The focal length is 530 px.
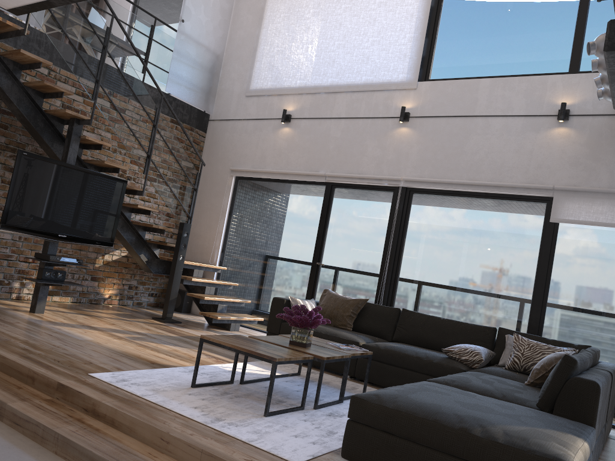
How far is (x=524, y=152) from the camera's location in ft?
17.9

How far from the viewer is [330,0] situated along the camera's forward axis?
280 inches

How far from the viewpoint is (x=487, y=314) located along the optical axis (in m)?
5.50

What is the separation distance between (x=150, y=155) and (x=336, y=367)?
312 cm

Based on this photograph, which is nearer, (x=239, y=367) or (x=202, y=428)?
(x=202, y=428)

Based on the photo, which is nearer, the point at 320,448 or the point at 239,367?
the point at 320,448

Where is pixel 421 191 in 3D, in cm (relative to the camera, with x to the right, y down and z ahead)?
(130, -54, 606)

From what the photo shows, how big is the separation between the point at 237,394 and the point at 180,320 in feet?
11.1

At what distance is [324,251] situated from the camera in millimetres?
6679

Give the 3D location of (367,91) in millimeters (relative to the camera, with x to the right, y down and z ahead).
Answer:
(746, -1820, 6583)

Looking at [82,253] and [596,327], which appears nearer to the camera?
[596,327]

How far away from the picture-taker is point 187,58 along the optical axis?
7.47 meters

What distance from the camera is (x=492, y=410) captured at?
8.67 feet

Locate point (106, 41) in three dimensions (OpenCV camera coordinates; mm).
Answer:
(-2043, -1998, 5399)

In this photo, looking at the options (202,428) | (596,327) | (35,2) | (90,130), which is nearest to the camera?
(202,428)

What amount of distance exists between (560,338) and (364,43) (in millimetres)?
4145

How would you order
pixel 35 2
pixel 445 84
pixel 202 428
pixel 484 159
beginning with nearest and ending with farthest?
pixel 202 428, pixel 35 2, pixel 484 159, pixel 445 84

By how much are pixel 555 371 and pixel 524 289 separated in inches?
95.2

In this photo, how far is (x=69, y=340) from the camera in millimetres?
4310

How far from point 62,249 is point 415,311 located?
4.18 meters

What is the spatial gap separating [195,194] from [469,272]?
11.1 feet

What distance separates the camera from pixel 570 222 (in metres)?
5.12

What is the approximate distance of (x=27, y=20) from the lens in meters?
4.70
